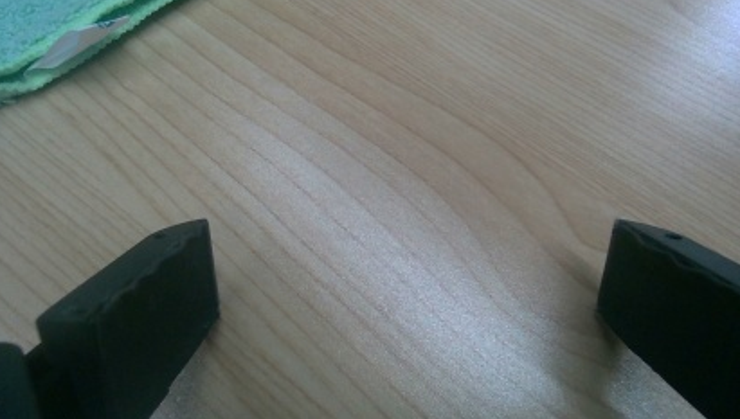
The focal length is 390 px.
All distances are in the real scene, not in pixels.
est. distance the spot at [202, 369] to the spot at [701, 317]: 9.8 cm
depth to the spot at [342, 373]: 9.0 cm
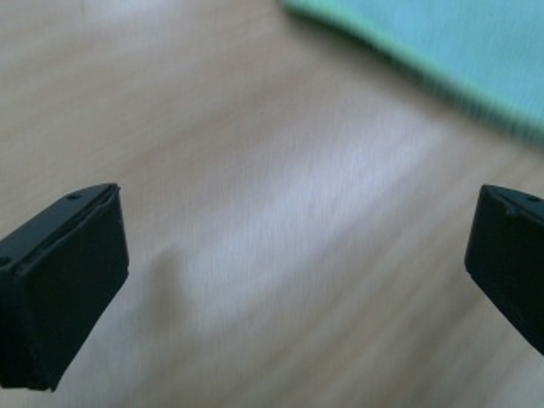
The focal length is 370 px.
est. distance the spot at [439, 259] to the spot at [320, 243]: 3.8 cm
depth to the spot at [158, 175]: 12.7 cm
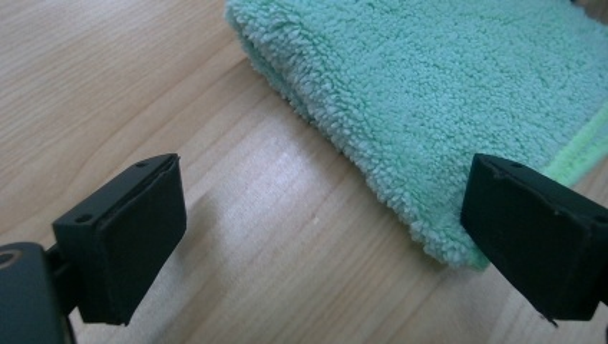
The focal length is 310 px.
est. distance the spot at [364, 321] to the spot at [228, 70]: 10.7 cm
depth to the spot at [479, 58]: 10.9 cm
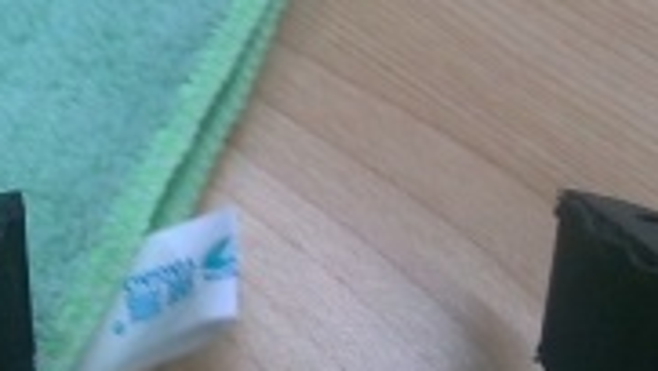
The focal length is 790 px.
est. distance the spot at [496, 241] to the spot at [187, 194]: 5.0 cm
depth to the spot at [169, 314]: 11.4 cm
